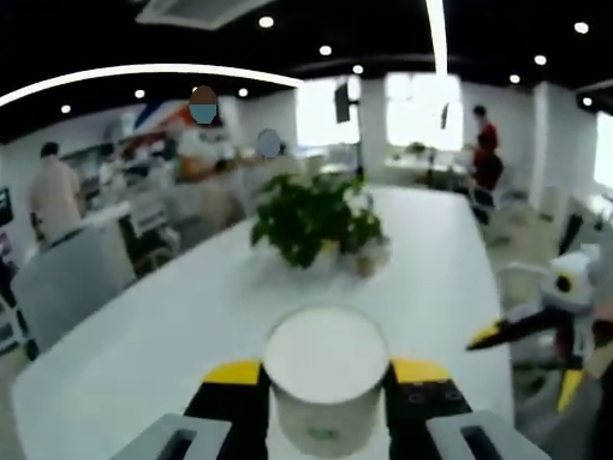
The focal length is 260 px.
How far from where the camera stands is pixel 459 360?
0.415 metres

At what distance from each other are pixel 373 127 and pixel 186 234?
4341 mm

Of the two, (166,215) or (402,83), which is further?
(402,83)

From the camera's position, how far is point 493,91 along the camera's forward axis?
341.2 cm

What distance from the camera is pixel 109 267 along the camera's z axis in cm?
202.1

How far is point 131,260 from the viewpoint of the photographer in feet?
7.323

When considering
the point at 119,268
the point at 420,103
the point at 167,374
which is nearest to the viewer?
the point at 167,374

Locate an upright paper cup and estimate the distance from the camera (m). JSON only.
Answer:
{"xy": [326, 370], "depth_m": 0.083}

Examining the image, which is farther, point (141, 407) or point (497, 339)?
point (141, 407)

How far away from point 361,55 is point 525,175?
3.862 meters

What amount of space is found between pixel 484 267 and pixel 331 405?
0.899 meters

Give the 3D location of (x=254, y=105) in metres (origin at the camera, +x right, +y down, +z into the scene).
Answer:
(-1.353, -3.207, 5.908)

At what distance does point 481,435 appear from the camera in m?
0.038

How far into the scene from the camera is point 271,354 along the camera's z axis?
91mm

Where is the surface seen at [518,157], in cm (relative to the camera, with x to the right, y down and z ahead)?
(405.3, -151.9, 354.9)

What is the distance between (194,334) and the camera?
0.568 metres

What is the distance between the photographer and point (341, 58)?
391.9 cm

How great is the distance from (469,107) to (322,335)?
17.730 ft
